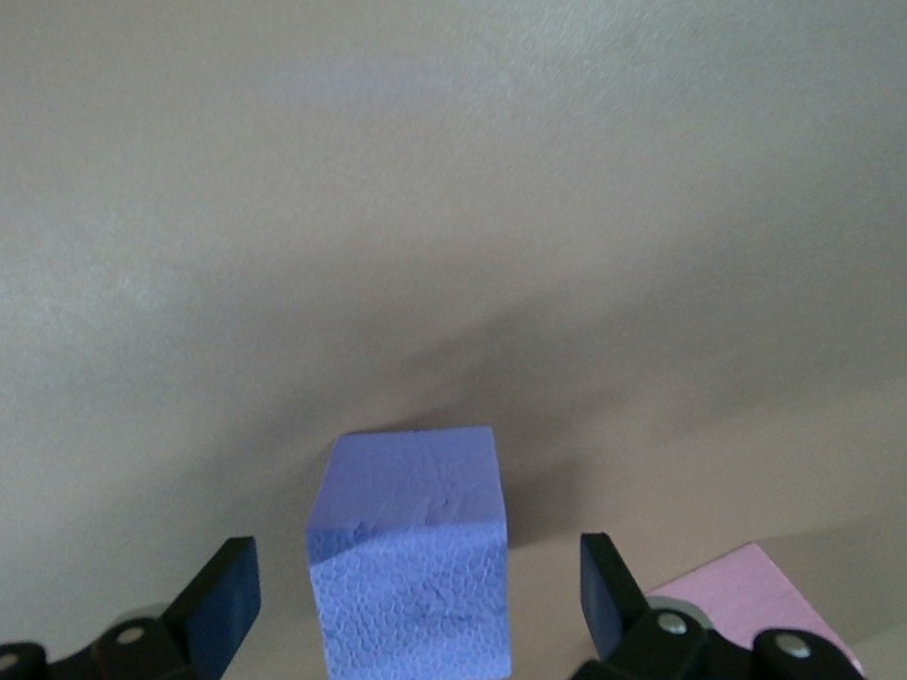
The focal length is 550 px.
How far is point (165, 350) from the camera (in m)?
0.195
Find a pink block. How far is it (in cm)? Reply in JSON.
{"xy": [741, 588], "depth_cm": 21.9}
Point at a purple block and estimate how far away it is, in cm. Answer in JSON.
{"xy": [407, 523], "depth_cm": 14.4}
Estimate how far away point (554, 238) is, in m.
0.187
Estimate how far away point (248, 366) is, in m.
0.198
